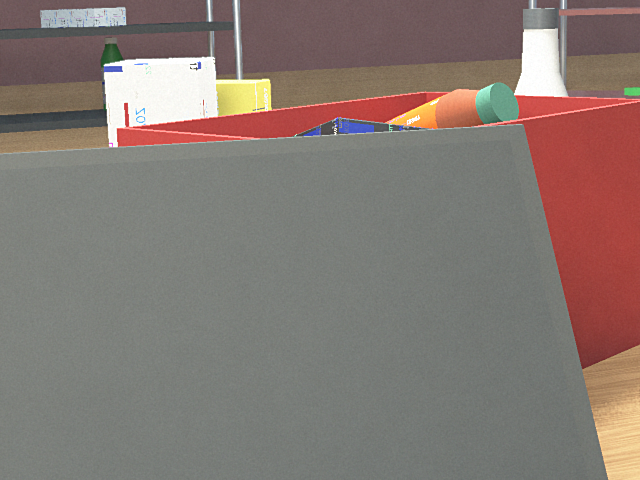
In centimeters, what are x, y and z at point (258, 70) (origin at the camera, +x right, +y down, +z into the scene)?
(-22.4, -61.8, 436.5)

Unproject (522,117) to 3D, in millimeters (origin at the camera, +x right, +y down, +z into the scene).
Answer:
(150, -90, 884)

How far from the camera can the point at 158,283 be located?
1.700 feet

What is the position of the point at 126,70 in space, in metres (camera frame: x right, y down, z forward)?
(-0.145, -0.127, 0.898)

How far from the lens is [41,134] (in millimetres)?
2421

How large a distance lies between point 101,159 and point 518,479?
0.756ft

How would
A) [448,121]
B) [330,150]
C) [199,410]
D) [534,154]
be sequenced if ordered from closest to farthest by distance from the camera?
[199,410]
[330,150]
[534,154]
[448,121]

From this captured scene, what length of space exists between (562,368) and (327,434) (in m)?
0.111

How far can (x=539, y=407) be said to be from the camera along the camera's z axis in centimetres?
52.2

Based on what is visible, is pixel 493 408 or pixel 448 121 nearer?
pixel 493 408

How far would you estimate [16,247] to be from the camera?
51.5 centimetres

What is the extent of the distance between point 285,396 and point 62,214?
0.126 m

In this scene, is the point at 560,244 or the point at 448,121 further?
the point at 448,121

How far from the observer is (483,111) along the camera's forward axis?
813 mm

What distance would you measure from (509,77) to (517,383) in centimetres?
320.7

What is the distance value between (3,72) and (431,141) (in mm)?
3721

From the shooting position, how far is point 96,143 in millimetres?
2223

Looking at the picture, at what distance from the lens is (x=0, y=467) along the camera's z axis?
477 millimetres

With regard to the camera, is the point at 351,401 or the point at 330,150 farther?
the point at 330,150

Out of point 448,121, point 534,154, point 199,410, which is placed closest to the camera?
point 199,410

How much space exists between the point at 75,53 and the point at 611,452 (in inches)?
146.37

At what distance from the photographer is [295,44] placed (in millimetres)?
4394

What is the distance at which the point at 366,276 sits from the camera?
0.535 m
